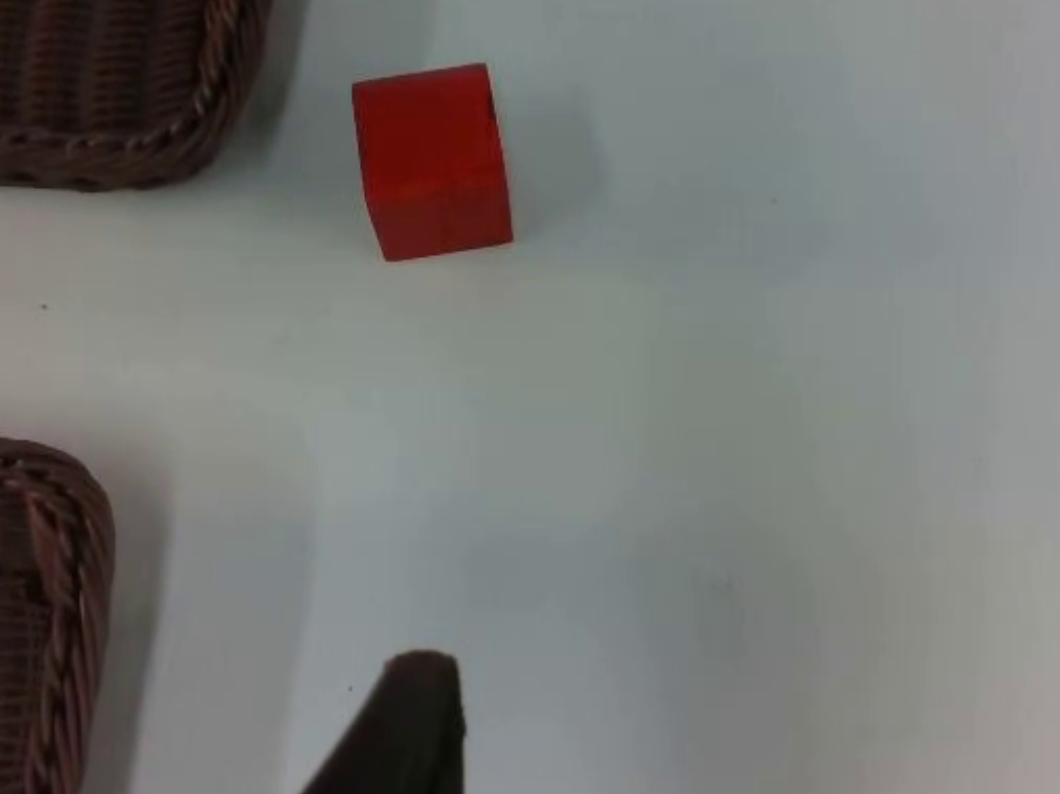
Operator: I'd like to know the width of the red cube. A rough figure will do. Spell it out.
Robot: five centimetres
